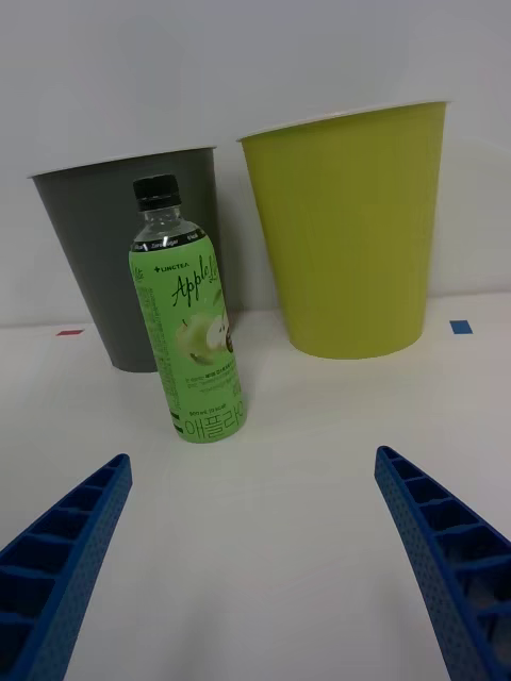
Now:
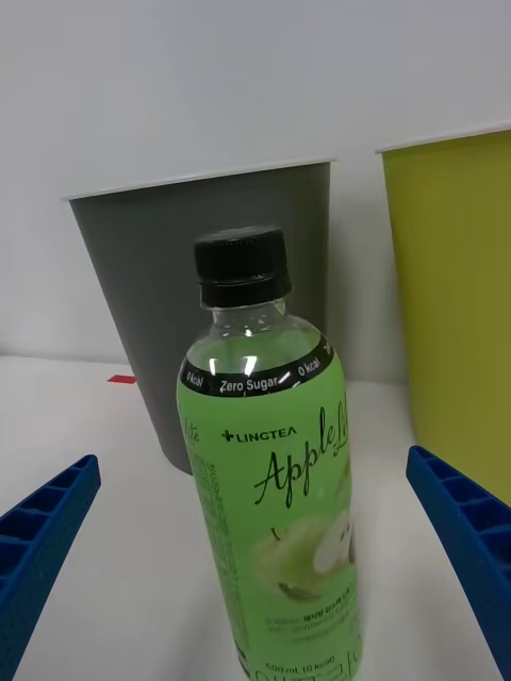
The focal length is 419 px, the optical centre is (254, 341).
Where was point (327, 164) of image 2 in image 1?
[210, 150]
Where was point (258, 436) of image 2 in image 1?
[171, 268]
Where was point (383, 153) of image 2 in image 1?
[242, 141]
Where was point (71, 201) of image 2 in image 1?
[34, 177]
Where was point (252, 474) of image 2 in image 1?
[170, 288]
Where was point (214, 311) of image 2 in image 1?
[145, 213]
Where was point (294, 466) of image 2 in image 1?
[189, 283]
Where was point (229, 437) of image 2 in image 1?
[157, 270]
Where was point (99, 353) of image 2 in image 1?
[44, 317]
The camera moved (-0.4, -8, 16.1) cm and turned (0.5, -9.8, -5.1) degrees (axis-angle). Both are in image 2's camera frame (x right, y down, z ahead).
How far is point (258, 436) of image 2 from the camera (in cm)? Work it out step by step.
Same point in image 1: (171, 268)
Lens distortion: small
Without the rotation = (171, 268) rotated by (-0.5, 9.8, 5.1) degrees = (250, 269)
Shift in y = 269 - 436 = -167 px
Pixels from centre = 269 - 341 = -72 px
Depth = (focal length · move down - pixels from centre · move ahead) / shift = (419 · (-8) - (-72) · 16.1) / (-167) = (-3352 - (-1159.2)) / (-167) = -2192.8 / (-167) = 13.1 cm
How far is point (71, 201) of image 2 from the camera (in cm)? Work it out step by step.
Same point in image 1: (34, 177)
Lens distortion: small
Without the rotation = (34, 177) rotated by (-0.5, 9.8, 5.1) degrees = (133, 177)
Shift in x = 133 - 71 = 62 px
Pixels from centre = 133 - 254 = -121 px
Depth = (focal length · move right - pixels from centre · move ahead) / shift = (419 · (-0.4) - (-121) · 16.1) / 62 = (-167.6 - (-1948.1)) / 62 = 1780.5 / 62 = 28.7 cm
